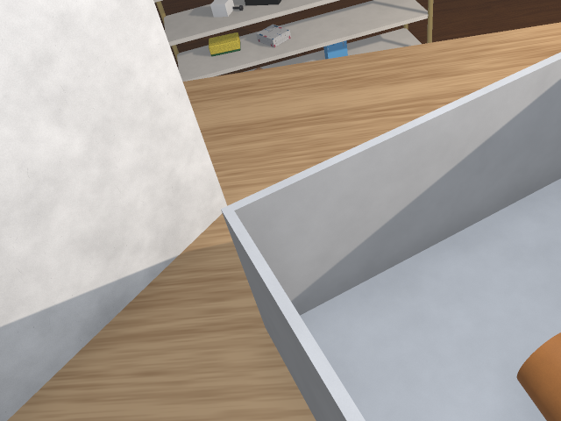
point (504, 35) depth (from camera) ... 80.6 cm.
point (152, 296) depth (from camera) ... 55.3 cm.
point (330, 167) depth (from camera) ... 39.4 cm.
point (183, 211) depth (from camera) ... 57.2 cm.
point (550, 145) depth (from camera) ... 51.3 cm.
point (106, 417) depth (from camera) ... 46.1 cm.
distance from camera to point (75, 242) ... 47.1 cm.
